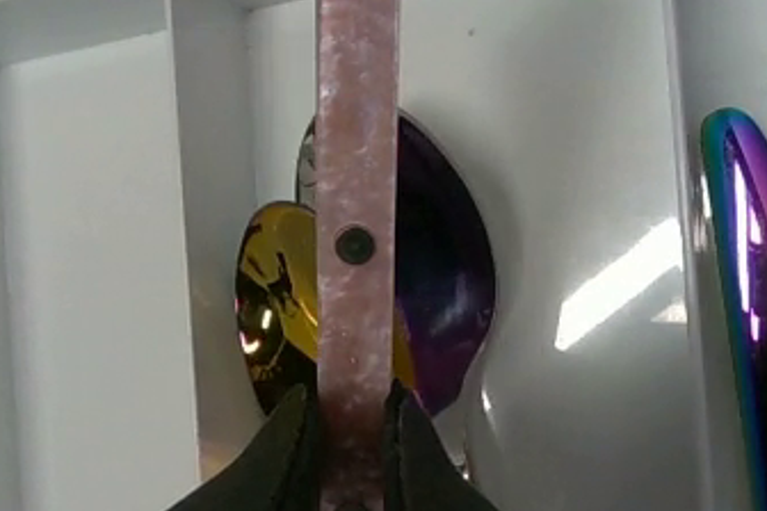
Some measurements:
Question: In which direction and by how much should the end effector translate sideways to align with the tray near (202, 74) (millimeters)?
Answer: 38mm to the left

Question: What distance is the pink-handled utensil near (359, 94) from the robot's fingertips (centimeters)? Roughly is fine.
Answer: 5cm

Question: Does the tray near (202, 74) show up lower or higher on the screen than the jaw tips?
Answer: higher

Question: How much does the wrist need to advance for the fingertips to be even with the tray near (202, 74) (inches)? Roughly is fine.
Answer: 3in

